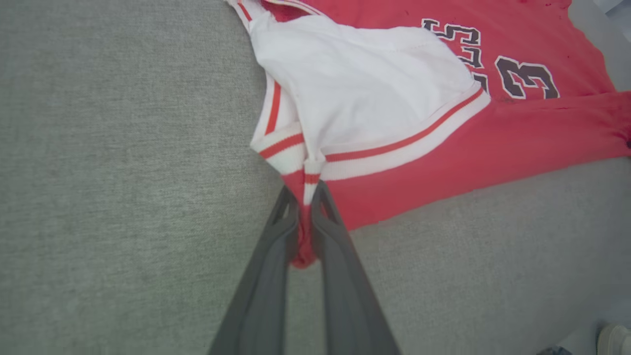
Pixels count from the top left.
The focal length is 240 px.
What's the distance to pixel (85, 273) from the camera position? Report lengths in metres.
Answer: The camera is 0.109 m from pixel (85, 273).
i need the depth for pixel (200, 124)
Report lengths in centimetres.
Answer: Estimated at 13.9 cm.
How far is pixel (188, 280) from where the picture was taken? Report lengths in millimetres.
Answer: Maybe 117 mm.
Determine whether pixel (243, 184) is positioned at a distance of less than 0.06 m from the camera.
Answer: No
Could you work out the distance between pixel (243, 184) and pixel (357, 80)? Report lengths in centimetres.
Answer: Straight line: 9.4 cm.
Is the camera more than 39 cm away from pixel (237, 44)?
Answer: No
